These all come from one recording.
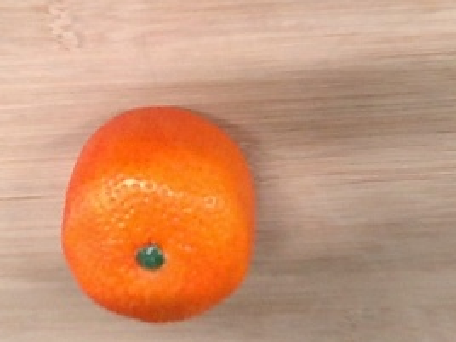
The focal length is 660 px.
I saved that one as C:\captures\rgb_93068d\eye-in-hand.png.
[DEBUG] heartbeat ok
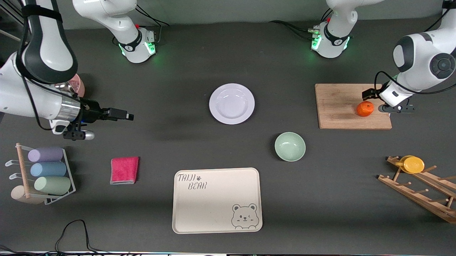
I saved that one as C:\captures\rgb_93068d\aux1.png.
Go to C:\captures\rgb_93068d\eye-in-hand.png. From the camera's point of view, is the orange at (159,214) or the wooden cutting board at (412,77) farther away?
The wooden cutting board.
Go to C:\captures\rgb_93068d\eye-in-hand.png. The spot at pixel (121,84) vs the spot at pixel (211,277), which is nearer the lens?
The spot at pixel (211,277).
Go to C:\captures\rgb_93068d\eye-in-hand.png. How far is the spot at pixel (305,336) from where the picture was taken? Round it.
28 cm.
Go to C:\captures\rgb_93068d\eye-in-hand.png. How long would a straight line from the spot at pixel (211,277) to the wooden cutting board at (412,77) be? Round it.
10 cm.
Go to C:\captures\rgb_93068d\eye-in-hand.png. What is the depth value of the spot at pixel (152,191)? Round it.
20 cm.
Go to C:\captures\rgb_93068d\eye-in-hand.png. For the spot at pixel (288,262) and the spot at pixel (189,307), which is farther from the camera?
The spot at pixel (288,262).
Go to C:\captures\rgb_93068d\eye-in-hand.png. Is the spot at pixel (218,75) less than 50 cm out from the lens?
Yes.
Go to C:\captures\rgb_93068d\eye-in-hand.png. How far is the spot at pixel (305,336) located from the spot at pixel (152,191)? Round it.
12 cm.
